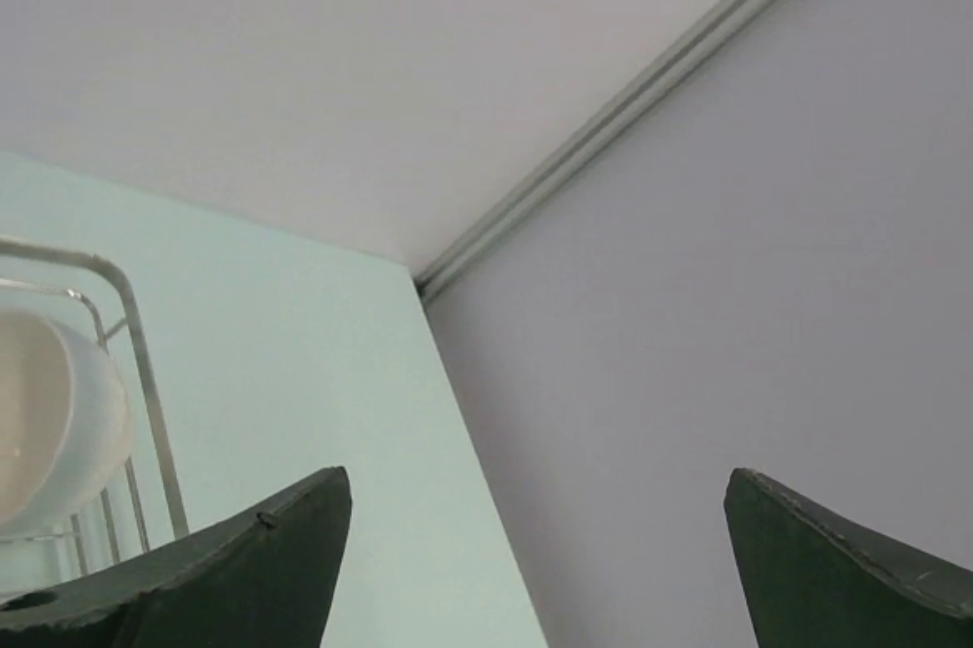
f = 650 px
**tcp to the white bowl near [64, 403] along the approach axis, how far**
about 11.2 centimetres

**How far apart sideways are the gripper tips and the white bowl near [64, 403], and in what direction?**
left: 22.5 centimetres

